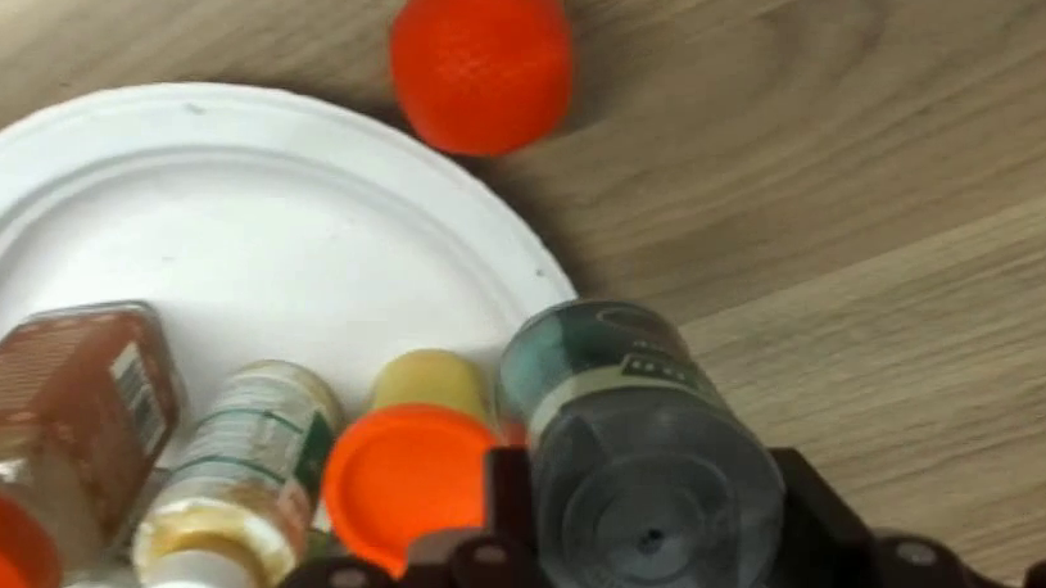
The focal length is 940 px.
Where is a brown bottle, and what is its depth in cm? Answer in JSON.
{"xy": [34, 447], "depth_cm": 21.9}
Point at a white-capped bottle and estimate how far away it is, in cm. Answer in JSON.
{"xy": [234, 492], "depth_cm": 23.4}
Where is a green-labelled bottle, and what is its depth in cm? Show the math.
Location: (643, 476)
Endpoints: (534, 496), (757, 441)
Span in the image = √((757 − 534)² + (496 − 441)²) = 230 px
Physical span ≈ 3.6 cm
Distance = focal length × physical span / span in the image = 940 × 3.6 / 230 = 14.7 cm
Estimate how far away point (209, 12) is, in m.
0.244
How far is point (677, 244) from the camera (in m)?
0.271
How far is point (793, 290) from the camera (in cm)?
27.7
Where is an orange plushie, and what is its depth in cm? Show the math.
Location: (484, 55)
Endpoints: (389, 55), (574, 55)
Span in the image = 574 − 389 = 185 px
Physical span ≈ 4.3 cm
Distance = focal length × physical span / span in the image = 940 × 4.3 / 185 = 21.8 cm
